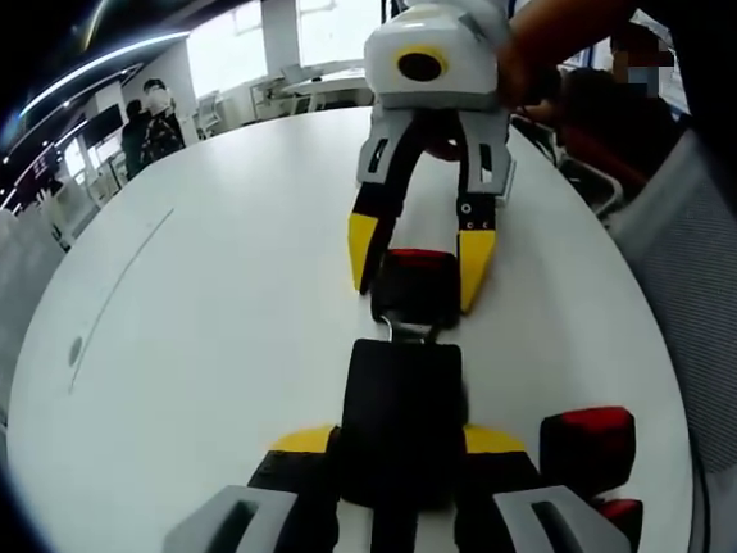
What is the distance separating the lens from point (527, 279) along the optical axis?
0.18m

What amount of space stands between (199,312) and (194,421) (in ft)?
0.28

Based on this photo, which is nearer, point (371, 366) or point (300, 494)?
point (300, 494)

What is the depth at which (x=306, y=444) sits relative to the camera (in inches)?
3.31

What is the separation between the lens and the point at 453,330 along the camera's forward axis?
155 millimetres

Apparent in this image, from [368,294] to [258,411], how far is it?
101 millimetres

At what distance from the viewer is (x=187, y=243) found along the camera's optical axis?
0.811 feet

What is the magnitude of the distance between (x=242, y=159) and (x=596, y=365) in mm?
523

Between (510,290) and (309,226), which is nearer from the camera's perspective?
(510,290)

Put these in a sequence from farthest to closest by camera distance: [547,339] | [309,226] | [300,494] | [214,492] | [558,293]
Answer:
[309,226]
[558,293]
[547,339]
[214,492]
[300,494]

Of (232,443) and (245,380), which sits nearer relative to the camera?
(232,443)

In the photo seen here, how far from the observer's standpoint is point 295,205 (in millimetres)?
263

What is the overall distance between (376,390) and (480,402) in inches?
2.53

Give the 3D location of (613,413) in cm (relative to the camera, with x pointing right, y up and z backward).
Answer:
(11.8, -6.5, -7.8)

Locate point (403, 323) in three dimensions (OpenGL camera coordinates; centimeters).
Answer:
(1.9, -2.7, -15.0)

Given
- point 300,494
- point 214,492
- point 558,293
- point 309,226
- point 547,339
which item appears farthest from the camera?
point 309,226

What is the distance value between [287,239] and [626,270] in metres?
0.32

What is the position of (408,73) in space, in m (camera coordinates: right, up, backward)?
(0.019, 0.118, -0.124)

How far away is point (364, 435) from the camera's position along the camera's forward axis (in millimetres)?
89

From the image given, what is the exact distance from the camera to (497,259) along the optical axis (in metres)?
0.19

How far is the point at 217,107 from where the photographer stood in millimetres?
2988

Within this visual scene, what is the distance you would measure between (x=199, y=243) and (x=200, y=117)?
408.0 cm

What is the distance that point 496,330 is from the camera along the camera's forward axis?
15.1 cm
